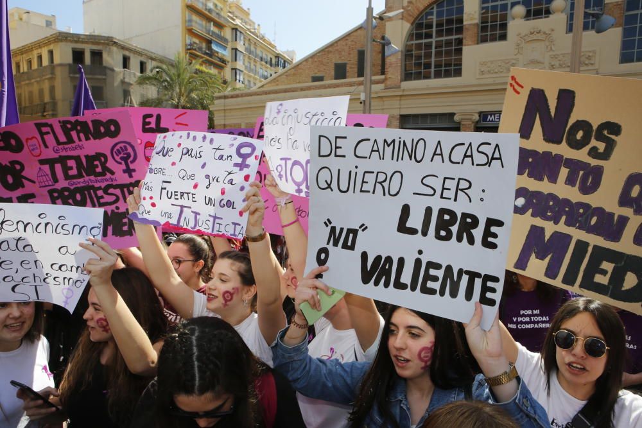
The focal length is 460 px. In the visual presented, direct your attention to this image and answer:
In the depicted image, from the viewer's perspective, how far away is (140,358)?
218 centimetres

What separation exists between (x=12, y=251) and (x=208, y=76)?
111 ft

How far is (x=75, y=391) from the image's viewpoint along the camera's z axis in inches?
90.9

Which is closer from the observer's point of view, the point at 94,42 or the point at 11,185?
the point at 11,185

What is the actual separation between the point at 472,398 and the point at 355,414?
1.59ft

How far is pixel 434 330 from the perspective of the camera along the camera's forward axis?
1.91 m

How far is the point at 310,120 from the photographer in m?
3.65

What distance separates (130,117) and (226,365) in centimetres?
194

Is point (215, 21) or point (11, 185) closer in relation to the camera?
point (11, 185)

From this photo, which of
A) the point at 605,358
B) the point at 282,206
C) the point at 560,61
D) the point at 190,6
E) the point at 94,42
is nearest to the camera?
the point at 605,358

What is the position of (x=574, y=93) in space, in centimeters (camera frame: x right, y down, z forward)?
(124, -59, 224)

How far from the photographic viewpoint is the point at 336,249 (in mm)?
2100

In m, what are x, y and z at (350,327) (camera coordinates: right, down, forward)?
(0.17, 0.66, 2.68)

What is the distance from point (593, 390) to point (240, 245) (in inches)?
126

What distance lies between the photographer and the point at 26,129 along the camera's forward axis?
10.1 ft

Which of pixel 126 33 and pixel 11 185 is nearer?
pixel 11 185

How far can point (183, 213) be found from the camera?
305 centimetres

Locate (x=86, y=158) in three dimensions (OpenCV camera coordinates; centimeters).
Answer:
(-160, -38, 313)

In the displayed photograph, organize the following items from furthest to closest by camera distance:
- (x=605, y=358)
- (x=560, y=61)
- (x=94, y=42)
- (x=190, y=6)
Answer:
(x=190, y=6) > (x=94, y=42) > (x=560, y=61) > (x=605, y=358)

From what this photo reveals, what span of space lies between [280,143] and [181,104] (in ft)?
104

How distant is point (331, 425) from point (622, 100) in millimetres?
2168

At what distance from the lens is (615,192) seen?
214 cm

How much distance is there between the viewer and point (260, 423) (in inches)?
84.3
